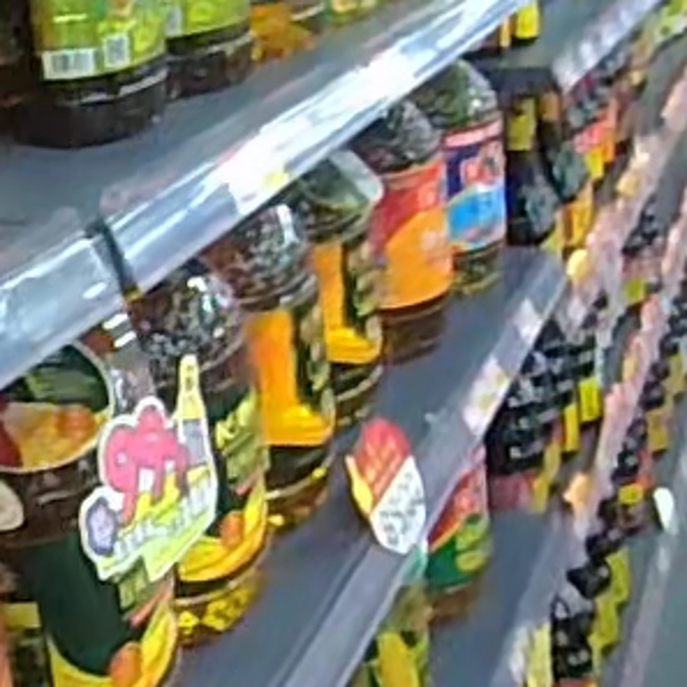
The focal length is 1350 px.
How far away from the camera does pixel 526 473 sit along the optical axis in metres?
2.172

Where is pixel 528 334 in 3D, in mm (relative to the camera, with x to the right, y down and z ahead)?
(228, -13, 1700)

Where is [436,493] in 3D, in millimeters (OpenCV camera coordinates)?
(92, 150, 1400)

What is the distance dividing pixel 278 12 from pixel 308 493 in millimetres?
426

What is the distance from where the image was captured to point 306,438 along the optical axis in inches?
46.81

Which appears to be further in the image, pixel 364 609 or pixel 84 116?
pixel 364 609

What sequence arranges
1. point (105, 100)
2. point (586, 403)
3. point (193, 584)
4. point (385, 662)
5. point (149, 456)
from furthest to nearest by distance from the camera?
point (586, 403), point (385, 662), point (193, 584), point (105, 100), point (149, 456)

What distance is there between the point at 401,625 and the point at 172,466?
0.911 metres

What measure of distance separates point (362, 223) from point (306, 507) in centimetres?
28.8

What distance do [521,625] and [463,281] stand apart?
47.8 cm

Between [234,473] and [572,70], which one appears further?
[572,70]

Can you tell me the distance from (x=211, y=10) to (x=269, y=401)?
34.0 cm

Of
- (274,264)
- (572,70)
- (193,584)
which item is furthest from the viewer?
(572,70)

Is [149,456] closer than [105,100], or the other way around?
[149,456]

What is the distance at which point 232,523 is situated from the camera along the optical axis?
3.385 feet

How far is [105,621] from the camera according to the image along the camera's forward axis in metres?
0.852

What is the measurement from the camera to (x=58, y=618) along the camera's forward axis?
83.2 cm

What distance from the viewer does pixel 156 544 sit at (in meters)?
0.582

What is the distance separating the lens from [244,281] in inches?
42.82

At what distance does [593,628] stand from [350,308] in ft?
3.980

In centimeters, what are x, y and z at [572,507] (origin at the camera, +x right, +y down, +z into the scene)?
(36.7, 26.1, 225.6)

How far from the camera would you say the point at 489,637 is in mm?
1794

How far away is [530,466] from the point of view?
2.177 metres
